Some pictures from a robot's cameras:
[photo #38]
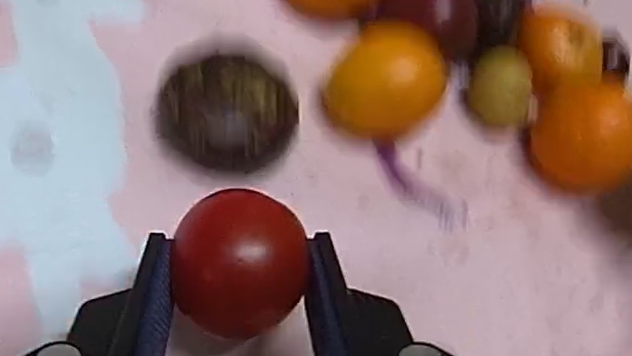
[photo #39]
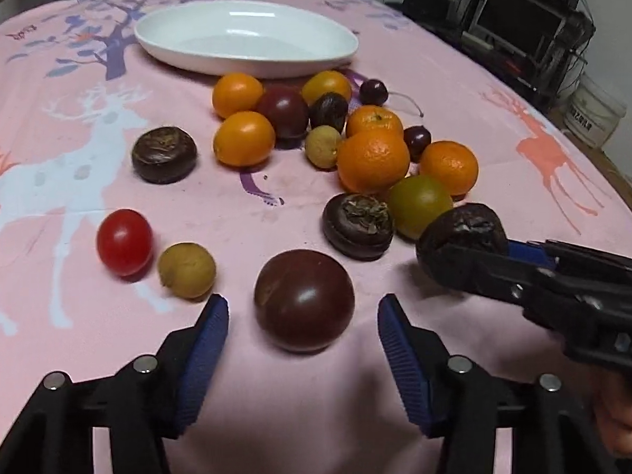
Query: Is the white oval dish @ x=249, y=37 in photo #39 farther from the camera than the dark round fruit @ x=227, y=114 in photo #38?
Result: Yes.
